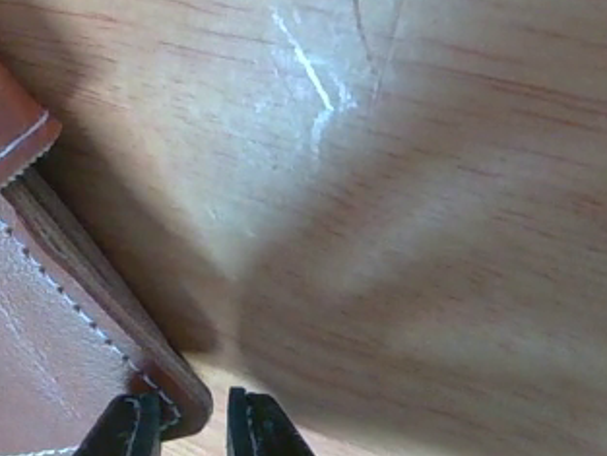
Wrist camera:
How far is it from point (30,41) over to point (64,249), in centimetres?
~2.4 cm.
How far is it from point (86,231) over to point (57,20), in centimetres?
~2.9 cm.
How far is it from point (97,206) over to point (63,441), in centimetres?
~3.4 cm.
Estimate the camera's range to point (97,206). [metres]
~0.093 m.
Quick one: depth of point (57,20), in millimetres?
~77 mm.
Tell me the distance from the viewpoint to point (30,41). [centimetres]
~8.0 cm.
